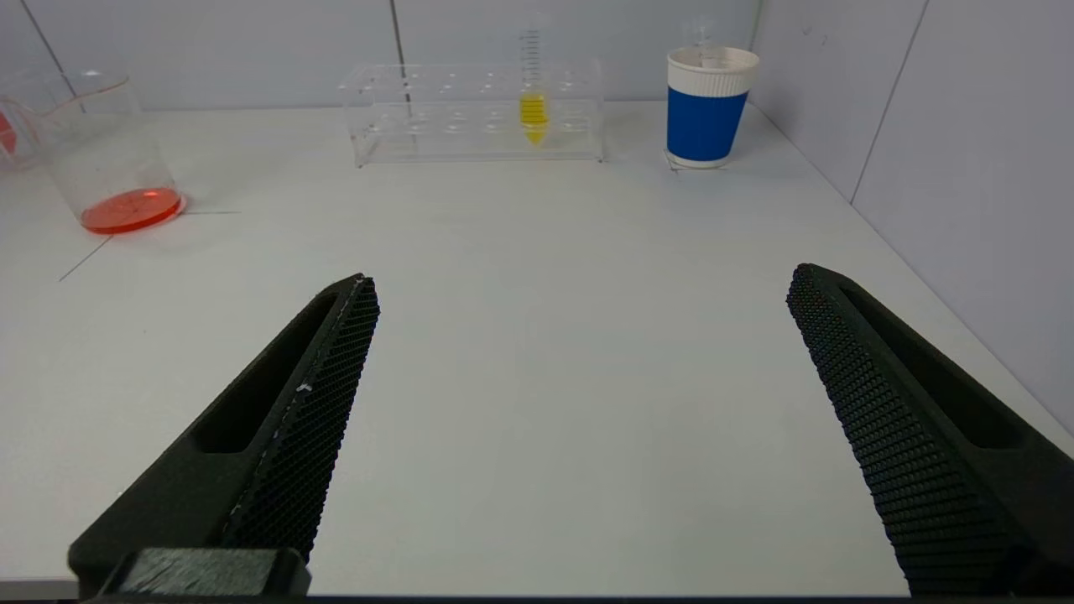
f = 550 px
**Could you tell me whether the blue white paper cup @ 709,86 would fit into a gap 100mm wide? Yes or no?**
Yes

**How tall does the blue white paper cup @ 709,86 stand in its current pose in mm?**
89mm

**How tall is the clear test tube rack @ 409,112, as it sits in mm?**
40mm

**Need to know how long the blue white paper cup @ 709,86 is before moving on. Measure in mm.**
105mm

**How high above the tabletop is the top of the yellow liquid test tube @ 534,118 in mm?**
76mm

